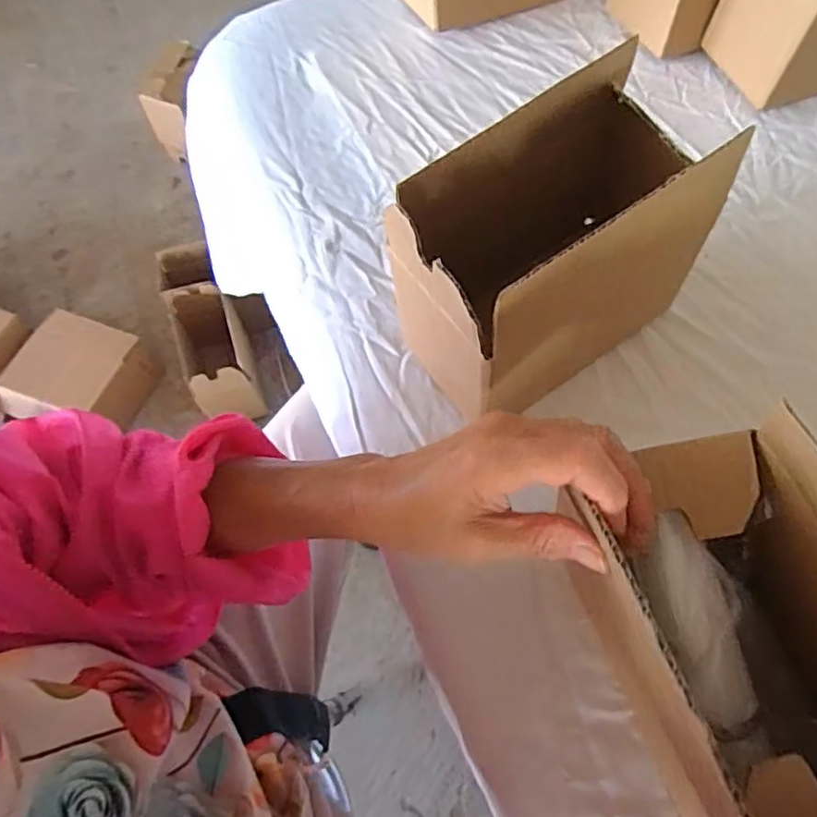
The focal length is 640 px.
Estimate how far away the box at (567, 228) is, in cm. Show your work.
Edge pixels: (419, 363), (754, 127)
Real size ≈ 24.8 cm
Apparent size = √((754 − 419)² + (363 − 127)²) = 410 px
Depth = focal length × real size / apparent size = 640 × 24.8 / 410 = 38.7 cm
